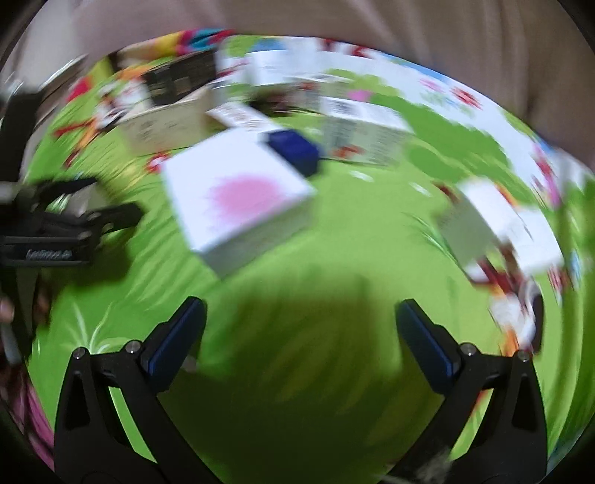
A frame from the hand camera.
Along the viewing direction, how far away is pixel 268,231 in cm? A rough figure will do. 11 centimeters
distance from pixel 151,312 to pixel 371,131 in cm? A rough figure will do. 19 centimeters
For the log: distance between pixel 168,179 and pixel 145,114 in cm? A rough figure will do. 12 centimeters
If I'm looking through this camera, how far away is pixel 168,179 in cm? A rough figure will do. 12 centimeters
Is the camera closer to pixel 196,180 than to pixel 371,131? Yep
depth from camera for pixel 145,114
In cm, please. A rough figure will do. 16 centimeters
